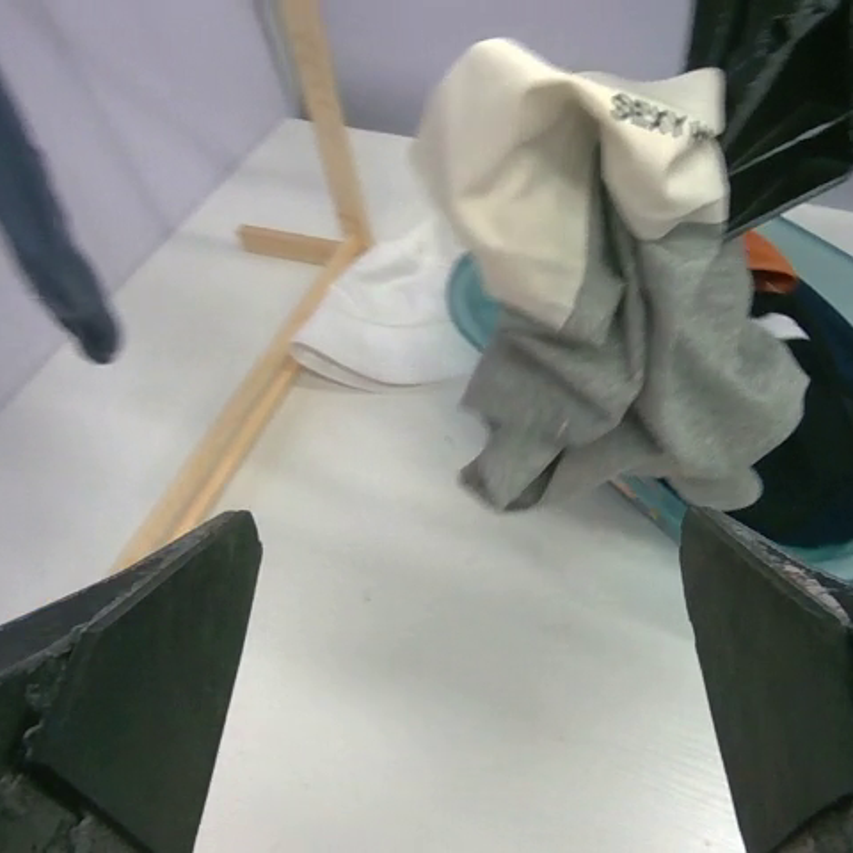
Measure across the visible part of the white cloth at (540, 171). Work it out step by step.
Actual span ≈ 8.5 cm
Endpoints: (455, 227), (695, 71)
Span in the image = √((695 − 455)² + (227 − 71)²) = 286 px
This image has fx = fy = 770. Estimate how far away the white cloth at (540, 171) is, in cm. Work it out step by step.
Distance = focal length × actual span / span in the image = 770 × 8.5 / 286 = 22.9 cm
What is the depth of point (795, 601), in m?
0.096
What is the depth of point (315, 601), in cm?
52.7
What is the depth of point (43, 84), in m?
0.628
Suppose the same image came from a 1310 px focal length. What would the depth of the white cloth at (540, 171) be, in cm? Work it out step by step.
Distance = focal length × actual span / span in the image = 1310 × 8.5 / 286 = 38.9 cm
